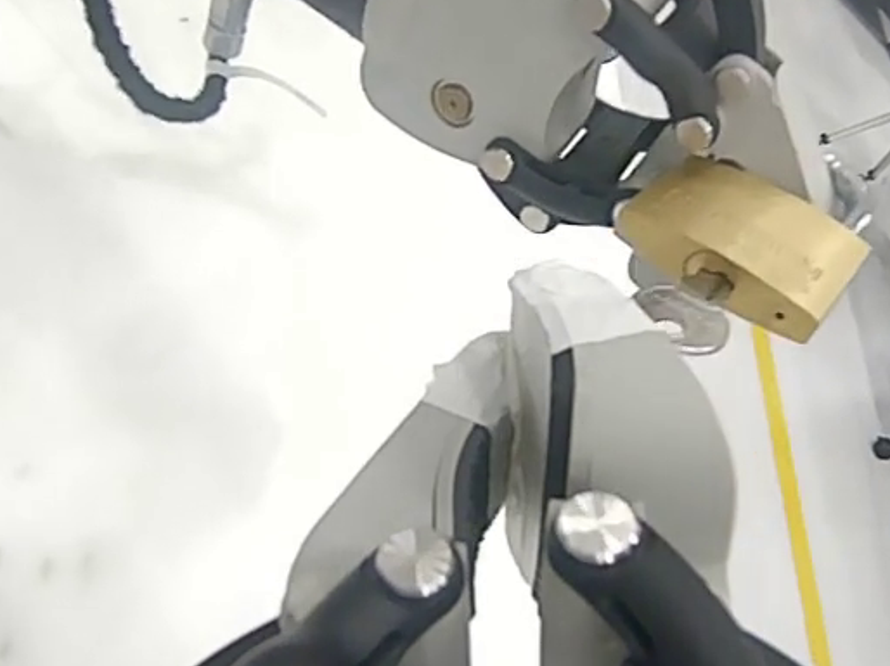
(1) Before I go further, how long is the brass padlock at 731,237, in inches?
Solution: Around 1.9 in
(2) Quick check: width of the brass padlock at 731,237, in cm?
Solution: Around 2.9 cm
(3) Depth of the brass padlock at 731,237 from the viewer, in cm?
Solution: Around 17.6 cm
